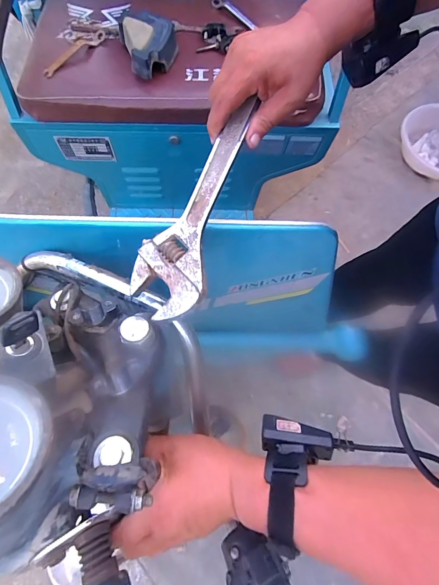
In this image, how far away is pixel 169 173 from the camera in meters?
0.780

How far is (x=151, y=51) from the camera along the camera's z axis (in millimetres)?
532

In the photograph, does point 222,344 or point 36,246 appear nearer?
point 36,246

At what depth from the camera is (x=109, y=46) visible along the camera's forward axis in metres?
0.594

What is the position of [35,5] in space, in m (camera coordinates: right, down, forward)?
(-0.415, -0.648, 0.621)

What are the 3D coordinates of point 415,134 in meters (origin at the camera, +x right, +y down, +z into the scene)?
(0.809, -0.673, 1.344)

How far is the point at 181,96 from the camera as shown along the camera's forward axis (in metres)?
0.582

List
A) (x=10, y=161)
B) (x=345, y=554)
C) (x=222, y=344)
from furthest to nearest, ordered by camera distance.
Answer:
(x=10, y=161)
(x=222, y=344)
(x=345, y=554)

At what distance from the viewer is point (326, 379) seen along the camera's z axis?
3.650 feet

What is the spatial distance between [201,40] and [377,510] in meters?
0.765

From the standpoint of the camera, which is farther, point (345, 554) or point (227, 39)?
point (227, 39)

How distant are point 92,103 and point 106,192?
30.0cm

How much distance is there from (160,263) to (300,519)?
238 mm

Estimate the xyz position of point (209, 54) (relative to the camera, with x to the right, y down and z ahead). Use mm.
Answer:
(-20, -491, 605)

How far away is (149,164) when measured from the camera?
2.459 ft

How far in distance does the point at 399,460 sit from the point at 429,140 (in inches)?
46.34

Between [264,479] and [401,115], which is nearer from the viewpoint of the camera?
[264,479]

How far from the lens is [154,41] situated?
0.538 metres

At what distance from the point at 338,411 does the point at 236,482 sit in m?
0.864

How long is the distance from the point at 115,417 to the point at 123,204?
0.733 m

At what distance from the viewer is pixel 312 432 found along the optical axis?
366 millimetres

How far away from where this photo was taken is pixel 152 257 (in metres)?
0.310

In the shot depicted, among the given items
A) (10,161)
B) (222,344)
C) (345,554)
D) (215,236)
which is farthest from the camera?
(10,161)
